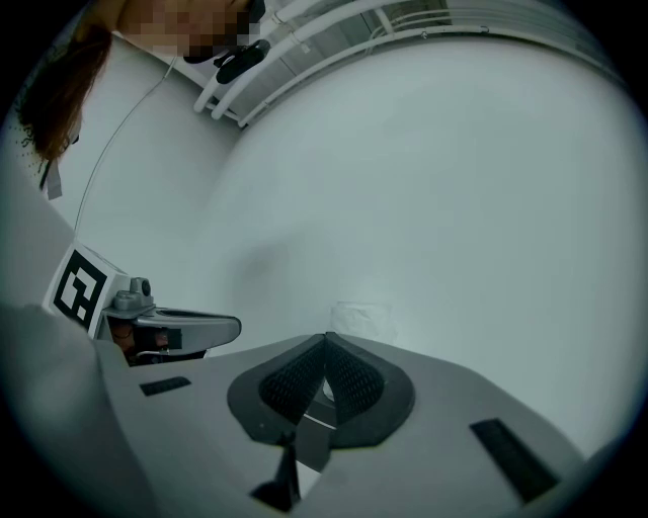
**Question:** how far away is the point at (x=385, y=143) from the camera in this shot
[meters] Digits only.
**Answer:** 0.244

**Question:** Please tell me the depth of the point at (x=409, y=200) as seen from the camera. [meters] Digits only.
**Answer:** 0.199

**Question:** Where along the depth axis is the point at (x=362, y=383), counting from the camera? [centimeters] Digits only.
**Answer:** 6.5

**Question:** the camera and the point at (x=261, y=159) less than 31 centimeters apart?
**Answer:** no

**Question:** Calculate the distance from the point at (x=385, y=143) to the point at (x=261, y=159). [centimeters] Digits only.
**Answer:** 49.4

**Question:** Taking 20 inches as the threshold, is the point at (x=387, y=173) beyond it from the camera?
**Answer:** no

